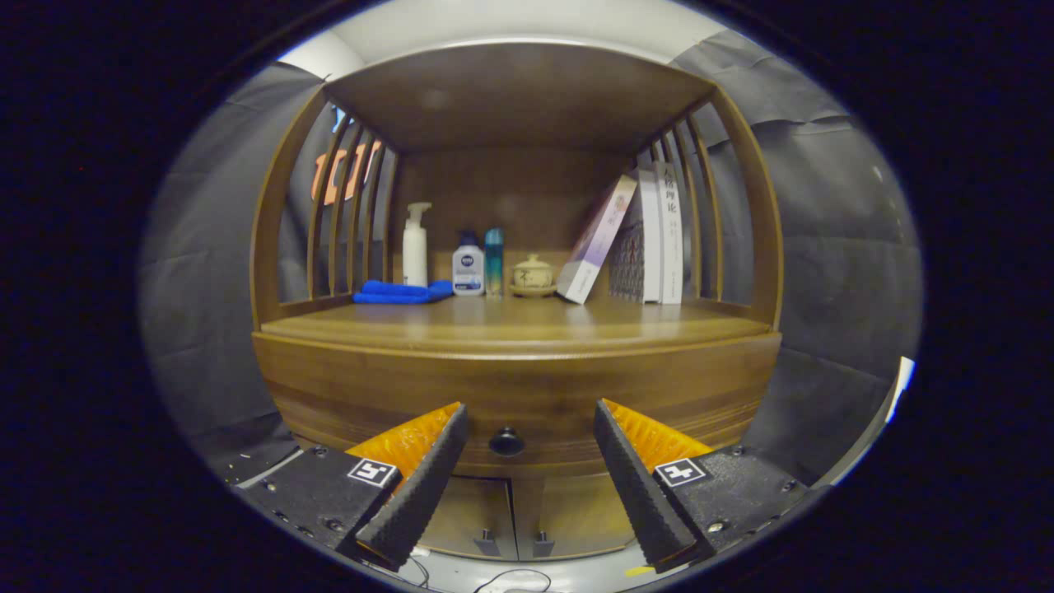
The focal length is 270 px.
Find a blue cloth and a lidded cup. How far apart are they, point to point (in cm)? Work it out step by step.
Blue cloth: at (400, 292), depth ≈ 37.6 cm
Lidded cup: at (533, 274), depth ≈ 48.8 cm
Difference across the image ≈ 21.1 cm
Depth difference = 48.8 - 37.6 = 11.2 cm
Distance = √(difference across the image² + depth difference²) = √(21.1² + 11.2²) = 23.9 cm
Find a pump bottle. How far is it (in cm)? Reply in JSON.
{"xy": [415, 245], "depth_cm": 46.8}
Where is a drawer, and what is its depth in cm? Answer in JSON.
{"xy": [520, 394], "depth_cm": 15.8}
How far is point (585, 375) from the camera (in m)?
0.159
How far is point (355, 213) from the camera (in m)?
0.358
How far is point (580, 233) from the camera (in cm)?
55.3
